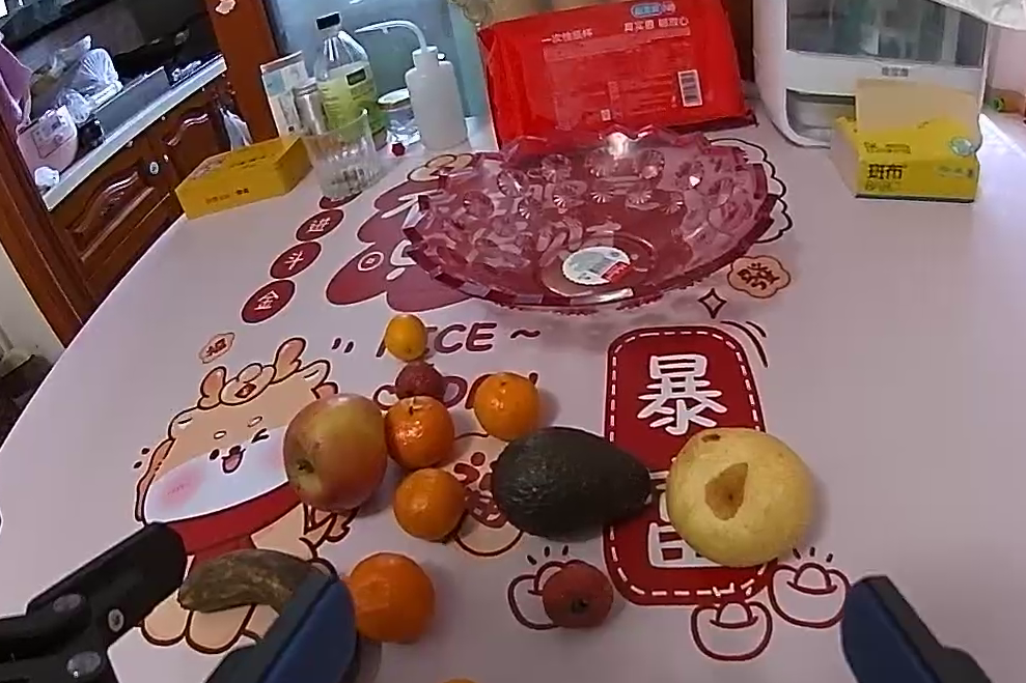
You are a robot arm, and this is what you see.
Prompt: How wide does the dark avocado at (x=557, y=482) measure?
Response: Approx. 0.070 m

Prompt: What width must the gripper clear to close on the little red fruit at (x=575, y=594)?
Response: Approx. 0.033 m

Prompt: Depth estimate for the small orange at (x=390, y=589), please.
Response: Approx. 0.282 m

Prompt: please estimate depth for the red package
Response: Approx. 0.610 m

